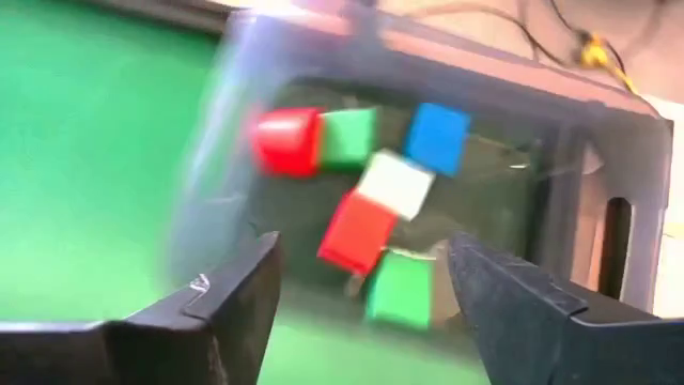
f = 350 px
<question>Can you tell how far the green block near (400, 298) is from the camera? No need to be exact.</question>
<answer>~20 centimeters</answer>
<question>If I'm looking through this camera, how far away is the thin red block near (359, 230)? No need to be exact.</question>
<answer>~19 centimeters</answer>
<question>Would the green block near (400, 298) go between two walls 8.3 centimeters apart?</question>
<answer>yes</answer>
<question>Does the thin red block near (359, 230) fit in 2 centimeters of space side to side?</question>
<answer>no</answer>
